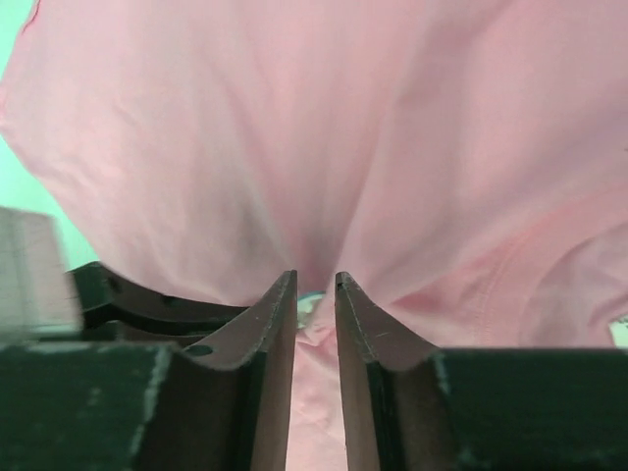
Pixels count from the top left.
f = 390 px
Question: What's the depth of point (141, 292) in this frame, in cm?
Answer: about 16.1 cm

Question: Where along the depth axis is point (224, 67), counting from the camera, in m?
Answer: about 0.273 m

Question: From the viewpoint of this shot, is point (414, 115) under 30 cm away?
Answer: yes

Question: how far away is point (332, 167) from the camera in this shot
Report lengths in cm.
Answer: about 23.6 cm

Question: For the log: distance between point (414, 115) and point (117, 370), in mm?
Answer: about 200 mm

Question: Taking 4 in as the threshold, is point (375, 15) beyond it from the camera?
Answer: yes

